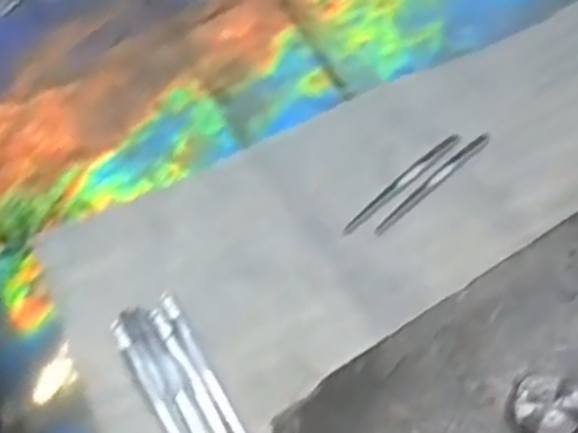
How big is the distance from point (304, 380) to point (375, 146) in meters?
0.169

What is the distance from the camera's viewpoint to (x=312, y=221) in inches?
19.13

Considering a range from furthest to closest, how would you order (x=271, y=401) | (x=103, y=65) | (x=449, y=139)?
1. (x=103, y=65)
2. (x=449, y=139)
3. (x=271, y=401)

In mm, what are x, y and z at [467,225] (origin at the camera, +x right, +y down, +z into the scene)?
(116, 5, 474)

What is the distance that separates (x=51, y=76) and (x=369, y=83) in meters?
0.226

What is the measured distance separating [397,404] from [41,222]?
0.878 feet

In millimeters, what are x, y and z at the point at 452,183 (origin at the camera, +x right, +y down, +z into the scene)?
(107, -22, 481)

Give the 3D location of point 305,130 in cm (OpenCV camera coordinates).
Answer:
(1.2, -5.8, 51.5)

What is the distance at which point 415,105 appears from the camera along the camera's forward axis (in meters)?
0.522

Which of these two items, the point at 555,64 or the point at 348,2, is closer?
the point at 555,64

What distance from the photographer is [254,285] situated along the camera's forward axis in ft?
1.538

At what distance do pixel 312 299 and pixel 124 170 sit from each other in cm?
15.4

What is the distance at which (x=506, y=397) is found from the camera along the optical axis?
0.367 meters

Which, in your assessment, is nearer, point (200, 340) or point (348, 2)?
point (200, 340)

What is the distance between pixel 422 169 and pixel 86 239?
21.8 cm

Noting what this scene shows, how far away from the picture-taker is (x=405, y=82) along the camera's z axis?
536mm

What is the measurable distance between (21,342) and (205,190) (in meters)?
0.147

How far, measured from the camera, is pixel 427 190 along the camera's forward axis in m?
0.483

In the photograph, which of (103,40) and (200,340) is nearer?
(200,340)

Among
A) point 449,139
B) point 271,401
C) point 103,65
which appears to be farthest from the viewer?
point 103,65

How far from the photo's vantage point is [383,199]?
0.487m

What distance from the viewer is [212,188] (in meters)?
0.486

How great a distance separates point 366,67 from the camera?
1.777 ft
